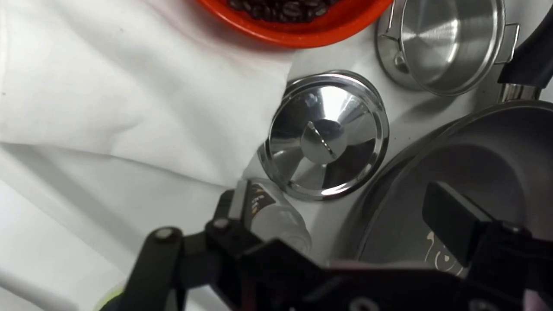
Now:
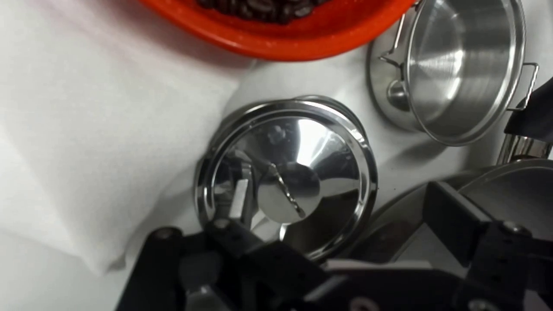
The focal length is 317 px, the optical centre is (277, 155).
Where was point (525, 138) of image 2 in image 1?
[514, 85]
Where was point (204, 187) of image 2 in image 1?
[264, 141]
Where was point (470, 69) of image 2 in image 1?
[465, 34]
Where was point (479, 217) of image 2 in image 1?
on the gripper
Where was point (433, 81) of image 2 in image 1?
[434, 48]
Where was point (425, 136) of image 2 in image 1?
[431, 93]
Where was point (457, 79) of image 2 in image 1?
[455, 44]
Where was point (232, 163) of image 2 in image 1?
[281, 124]
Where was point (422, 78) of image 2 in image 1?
[424, 47]
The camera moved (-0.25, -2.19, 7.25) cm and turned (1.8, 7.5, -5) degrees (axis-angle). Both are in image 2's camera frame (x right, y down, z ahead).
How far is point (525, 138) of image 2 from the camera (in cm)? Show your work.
Match in image 1: (514, 85)
Lens distortion: small
Corrected for the turn = (514, 85) rotated by (-1.8, -7.5, 5) degrees = (458, 118)
Shift in x = 458 − 525 = -67 px
Pixels from centre = 458 − 277 = 181 px
Depth = (focal length × move right − pixels from centre × move ahead) ÷ shift = (317 × (-0.25) − 181 × 7.25) ÷ (-67) = (-79.25 − 1312.25) ÷ (-67) = -1391.5 ÷ (-67) = 20.8 cm
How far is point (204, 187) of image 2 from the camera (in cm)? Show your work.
Match in image 1: (264, 141)
Lens distortion: small
Corrected for the turn = (264, 141) rotated by (-1.8, -7.5, 5) degrees = (223, 148)
Shift in y = 148 − 187 = -39 px
Pixels from centre = 148 − 155 = -7 px
Depth = (focal length × move down − pixels from centre × move ahead) ÷ shift = (317 × (-2.19) − (-7) × 7.25) ÷ (-39) = (-694.23 − (-50.75)) ÷ (-39) = -643.48 ÷ (-39) = 16.5 cm
